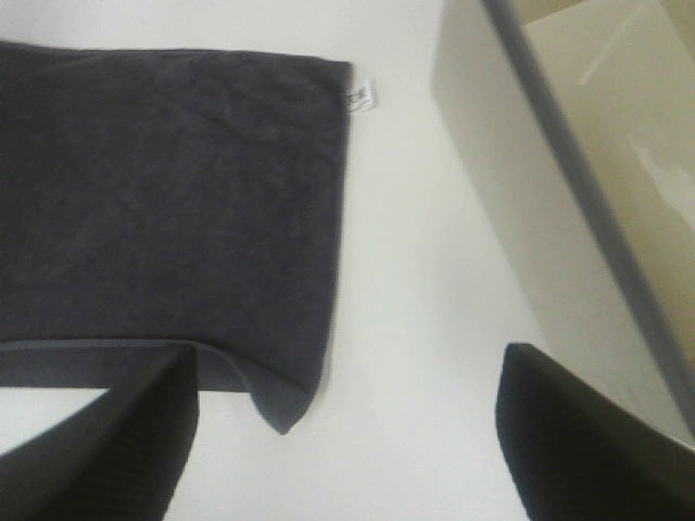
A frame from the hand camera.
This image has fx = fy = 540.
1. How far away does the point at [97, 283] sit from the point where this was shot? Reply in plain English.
In camera coordinates, the point at [97, 283] has a depth of 46.5 cm.
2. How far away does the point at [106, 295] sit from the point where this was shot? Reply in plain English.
In camera coordinates, the point at [106, 295] has a depth of 46.2 cm.
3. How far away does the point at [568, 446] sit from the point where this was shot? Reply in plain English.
In camera coordinates, the point at [568, 446] has a depth of 8.9 cm.
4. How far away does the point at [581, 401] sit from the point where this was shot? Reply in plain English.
In camera coordinates, the point at [581, 401] has a depth of 9.2 cm.
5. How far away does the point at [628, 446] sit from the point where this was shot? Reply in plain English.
In camera coordinates, the point at [628, 446] has a depth of 7.8 cm.
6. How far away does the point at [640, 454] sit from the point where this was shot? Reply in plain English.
In camera coordinates, the point at [640, 454] has a depth of 7.6 cm.
